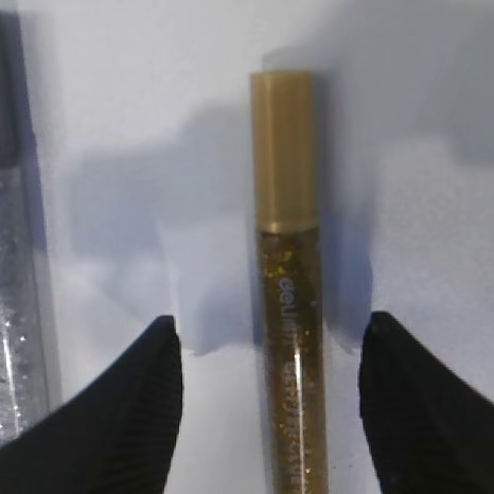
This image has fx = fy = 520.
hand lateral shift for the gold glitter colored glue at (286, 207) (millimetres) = right: 4
